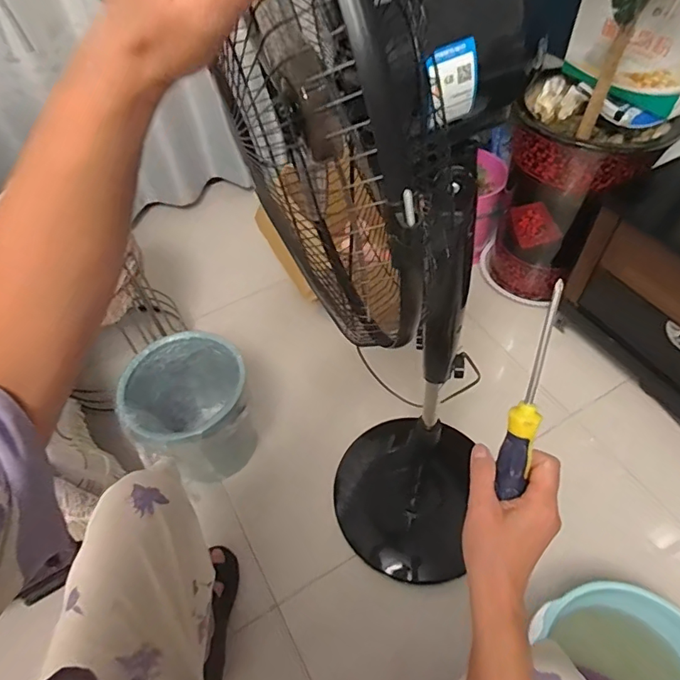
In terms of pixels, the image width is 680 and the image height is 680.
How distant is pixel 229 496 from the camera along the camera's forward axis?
3.399 ft

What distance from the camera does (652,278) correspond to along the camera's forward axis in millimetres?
969

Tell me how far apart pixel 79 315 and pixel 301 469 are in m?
0.838

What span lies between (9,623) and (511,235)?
1.325 metres

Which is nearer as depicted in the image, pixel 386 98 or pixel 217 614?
pixel 386 98

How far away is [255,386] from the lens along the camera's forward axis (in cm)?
119.5

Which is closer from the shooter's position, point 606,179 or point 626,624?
point 626,624

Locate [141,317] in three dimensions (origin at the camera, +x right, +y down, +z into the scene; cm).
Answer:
(-48.2, -5.4, 118.3)

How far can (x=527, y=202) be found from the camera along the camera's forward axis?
111.5 cm

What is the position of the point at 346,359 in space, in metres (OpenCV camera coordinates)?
(0.016, 0.049, 1.211)

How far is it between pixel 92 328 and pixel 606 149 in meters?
1.035

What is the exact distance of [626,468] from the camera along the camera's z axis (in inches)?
48.23

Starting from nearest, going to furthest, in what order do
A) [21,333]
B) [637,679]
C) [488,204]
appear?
[21,333]
[637,679]
[488,204]

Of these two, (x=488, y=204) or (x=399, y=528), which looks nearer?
(x=399, y=528)

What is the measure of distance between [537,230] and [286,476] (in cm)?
80.1

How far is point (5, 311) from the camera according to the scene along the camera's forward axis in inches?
10.10

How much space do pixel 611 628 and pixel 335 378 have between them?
71.2 cm

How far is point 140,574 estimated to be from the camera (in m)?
0.509

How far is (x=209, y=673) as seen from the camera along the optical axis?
31.64 inches

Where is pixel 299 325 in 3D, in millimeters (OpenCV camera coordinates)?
(-106, -38, 1272)

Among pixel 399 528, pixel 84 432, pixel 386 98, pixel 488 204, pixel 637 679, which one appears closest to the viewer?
pixel 386 98

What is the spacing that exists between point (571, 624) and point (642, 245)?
0.721m

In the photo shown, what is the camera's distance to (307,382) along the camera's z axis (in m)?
1.198
